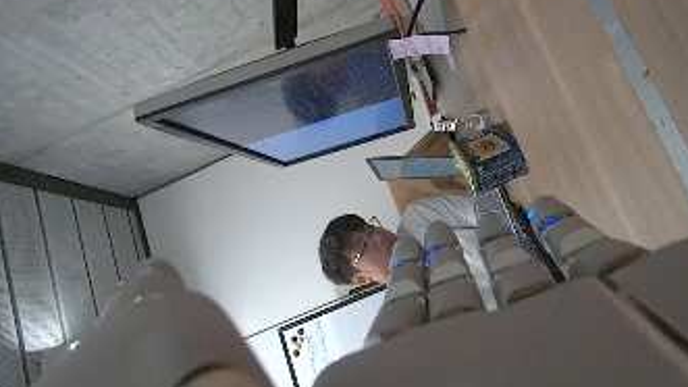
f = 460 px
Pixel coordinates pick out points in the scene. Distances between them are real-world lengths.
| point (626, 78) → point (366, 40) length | 14.2 inches |
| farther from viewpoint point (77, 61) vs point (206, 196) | point (206, 196) |
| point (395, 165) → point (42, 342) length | 61.5 inches |
